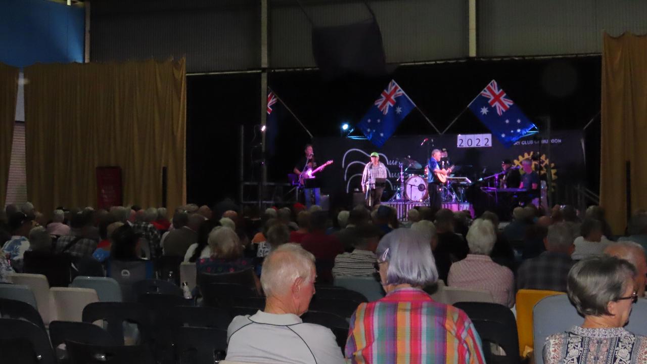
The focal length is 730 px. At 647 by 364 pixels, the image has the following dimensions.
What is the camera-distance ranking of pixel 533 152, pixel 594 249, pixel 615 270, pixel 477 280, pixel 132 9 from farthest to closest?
pixel 132 9, pixel 533 152, pixel 594 249, pixel 477 280, pixel 615 270

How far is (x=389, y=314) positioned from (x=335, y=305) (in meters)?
1.81

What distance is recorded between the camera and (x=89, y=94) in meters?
16.6

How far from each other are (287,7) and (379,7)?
2.22m

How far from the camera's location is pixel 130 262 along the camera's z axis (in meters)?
6.20

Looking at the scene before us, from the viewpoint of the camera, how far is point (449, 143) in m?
16.2

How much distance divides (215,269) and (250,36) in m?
12.8

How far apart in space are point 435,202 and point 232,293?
10.8m

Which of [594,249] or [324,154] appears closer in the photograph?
[594,249]

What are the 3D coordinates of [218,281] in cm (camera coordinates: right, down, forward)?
(-77, 73, 532)

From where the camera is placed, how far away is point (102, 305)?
400 centimetres

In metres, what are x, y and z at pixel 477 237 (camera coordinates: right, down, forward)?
(1.06, 0.38, 5.00)

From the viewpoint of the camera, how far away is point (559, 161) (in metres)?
15.4

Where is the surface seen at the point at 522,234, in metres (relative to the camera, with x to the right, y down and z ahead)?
(2.30, 0.61, 8.37)

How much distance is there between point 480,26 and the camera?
15938 mm

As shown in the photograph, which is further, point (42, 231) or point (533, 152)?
point (533, 152)

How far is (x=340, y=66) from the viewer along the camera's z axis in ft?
46.9

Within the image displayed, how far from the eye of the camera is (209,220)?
7.09 metres

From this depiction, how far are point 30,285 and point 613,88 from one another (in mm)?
10989

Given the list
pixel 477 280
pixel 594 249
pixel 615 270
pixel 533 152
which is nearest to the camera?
pixel 615 270

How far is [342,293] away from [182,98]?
11.9 m

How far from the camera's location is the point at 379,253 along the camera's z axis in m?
2.71
